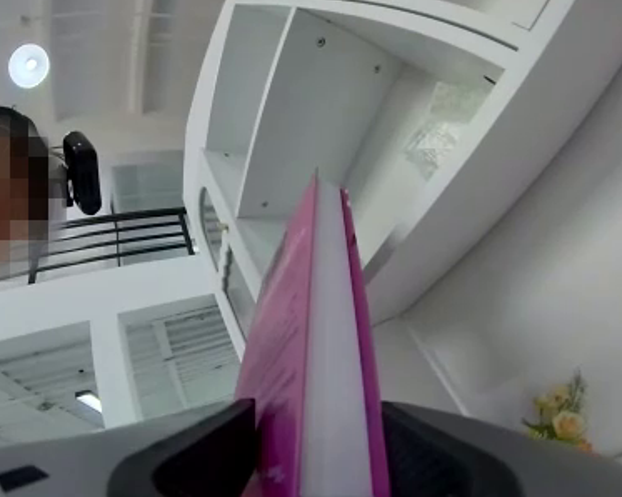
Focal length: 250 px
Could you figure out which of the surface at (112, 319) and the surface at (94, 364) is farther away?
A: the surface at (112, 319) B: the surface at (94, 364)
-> A: the surface at (112, 319)
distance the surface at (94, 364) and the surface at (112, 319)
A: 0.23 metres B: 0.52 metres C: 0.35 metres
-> C: 0.35 metres
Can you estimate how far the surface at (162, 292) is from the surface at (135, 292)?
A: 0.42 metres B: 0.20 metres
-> B: 0.20 metres
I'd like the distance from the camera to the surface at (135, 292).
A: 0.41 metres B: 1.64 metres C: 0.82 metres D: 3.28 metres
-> B: 1.64 metres
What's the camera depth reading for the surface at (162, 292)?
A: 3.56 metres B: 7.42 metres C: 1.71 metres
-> C: 1.71 metres
